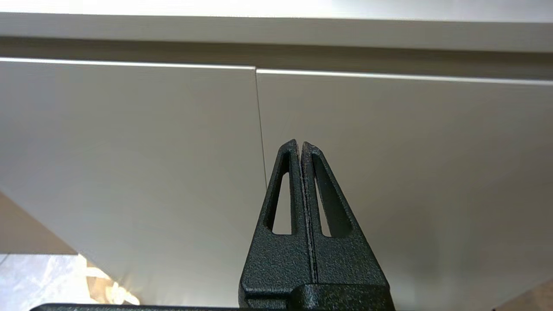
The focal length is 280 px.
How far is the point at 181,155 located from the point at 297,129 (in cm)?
16.0

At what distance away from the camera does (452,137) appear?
0.295 meters

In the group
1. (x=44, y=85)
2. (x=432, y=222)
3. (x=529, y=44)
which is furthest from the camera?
(x=432, y=222)

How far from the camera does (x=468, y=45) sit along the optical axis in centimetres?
23.3

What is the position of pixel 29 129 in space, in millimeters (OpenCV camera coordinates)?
(-325, -40, 364)

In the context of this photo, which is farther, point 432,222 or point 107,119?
point 432,222

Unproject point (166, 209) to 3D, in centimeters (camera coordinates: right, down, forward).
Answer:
(-18.6, 8.4, 47.2)

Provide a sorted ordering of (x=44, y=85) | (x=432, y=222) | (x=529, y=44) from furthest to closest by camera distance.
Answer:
(x=432, y=222), (x=44, y=85), (x=529, y=44)

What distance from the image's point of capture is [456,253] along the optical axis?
0.467m

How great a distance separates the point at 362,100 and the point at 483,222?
285mm

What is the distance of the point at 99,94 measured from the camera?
0.309m

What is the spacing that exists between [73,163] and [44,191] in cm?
13.1

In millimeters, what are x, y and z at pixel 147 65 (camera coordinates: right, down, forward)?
(-129, -94, 277)

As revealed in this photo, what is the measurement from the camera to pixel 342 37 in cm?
23.9

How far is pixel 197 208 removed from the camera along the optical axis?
0.459 m

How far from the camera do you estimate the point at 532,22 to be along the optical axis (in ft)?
0.714

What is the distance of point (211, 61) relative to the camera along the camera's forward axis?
0.271 metres

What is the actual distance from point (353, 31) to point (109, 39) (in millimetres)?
226

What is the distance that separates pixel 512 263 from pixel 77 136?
696 mm

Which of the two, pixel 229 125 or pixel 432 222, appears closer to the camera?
pixel 229 125

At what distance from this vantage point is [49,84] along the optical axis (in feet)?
1.006

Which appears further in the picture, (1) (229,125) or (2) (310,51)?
(1) (229,125)

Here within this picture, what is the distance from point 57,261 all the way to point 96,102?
106.9 centimetres
